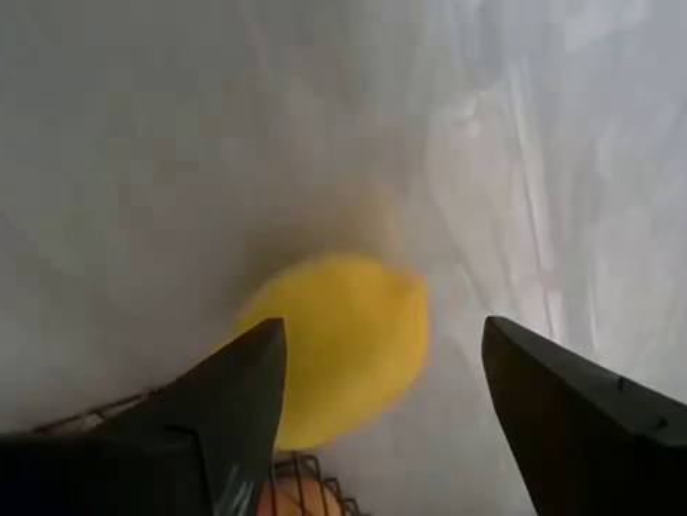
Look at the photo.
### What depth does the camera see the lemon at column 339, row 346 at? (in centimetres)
Looks like 12.7 centimeters.

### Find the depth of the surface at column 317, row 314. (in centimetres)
Its depth is about 12.8 centimeters.

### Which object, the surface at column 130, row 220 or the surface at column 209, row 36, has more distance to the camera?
The surface at column 130, row 220 sits farther back.

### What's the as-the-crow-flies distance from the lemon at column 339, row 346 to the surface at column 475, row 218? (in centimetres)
Close to 6.6 centimeters.

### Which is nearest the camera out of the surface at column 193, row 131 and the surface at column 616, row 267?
The closer one is the surface at column 193, row 131.

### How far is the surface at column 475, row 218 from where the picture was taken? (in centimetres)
Somewhere near 15.7 centimeters.

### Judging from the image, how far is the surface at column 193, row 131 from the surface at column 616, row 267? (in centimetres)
Around 15.8 centimeters.

